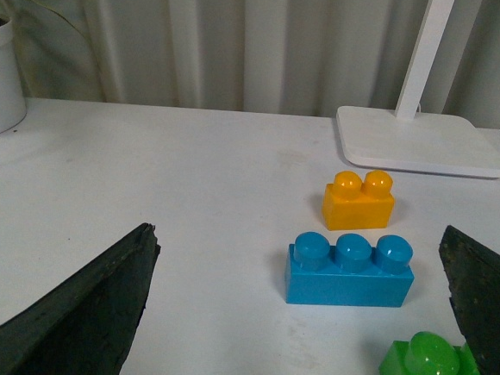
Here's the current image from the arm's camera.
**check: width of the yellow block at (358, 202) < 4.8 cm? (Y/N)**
N.

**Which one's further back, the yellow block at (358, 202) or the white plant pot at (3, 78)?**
The white plant pot.

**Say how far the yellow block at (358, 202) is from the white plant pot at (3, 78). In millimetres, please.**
496 mm.

